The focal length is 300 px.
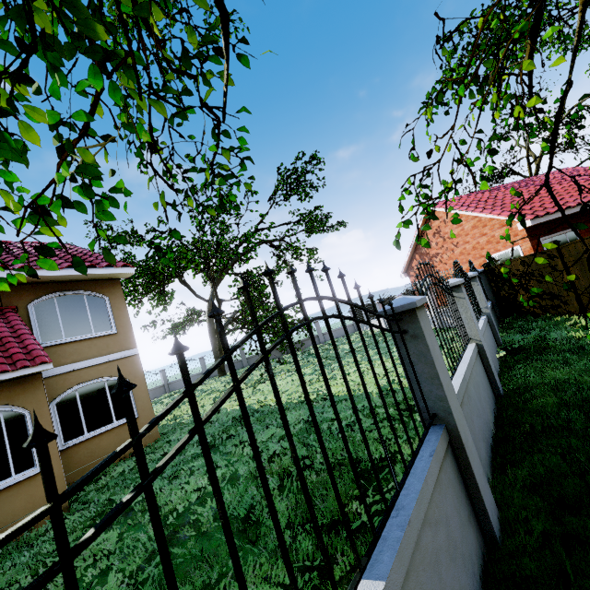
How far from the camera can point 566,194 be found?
14.1 meters

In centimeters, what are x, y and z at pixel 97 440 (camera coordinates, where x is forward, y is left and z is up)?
(908, 609, -447)

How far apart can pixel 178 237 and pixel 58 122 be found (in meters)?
1.38

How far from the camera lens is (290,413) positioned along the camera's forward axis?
8414 millimetres

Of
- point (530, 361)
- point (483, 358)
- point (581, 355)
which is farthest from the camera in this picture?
point (530, 361)

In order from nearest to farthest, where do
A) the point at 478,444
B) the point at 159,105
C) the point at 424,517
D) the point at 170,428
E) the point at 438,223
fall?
the point at 159,105 → the point at 424,517 → the point at 478,444 → the point at 170,428 → the point at 438,223

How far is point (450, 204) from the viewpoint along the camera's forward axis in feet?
55.5

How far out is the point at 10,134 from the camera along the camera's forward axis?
5.73 ft

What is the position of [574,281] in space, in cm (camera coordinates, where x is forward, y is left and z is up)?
(899, -853, 41)

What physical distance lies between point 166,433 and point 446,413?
427 inches

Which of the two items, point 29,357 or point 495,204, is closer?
point 29,357

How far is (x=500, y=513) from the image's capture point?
3.22 meters

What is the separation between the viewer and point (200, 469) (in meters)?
6.36

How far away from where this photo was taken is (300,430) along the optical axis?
23.0 feet

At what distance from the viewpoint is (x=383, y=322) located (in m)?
22.3

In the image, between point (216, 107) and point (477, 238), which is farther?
point (477, 238)

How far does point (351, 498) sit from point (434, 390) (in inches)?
78.2

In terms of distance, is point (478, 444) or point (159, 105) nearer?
point (159, 105)

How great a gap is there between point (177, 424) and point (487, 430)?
35.7 feet

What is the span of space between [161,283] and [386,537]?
25.7 m

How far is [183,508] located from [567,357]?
872 centimetres

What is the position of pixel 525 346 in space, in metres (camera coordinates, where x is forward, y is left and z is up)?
(8.57, -6.68, -1.49)

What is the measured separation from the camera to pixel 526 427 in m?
4.63
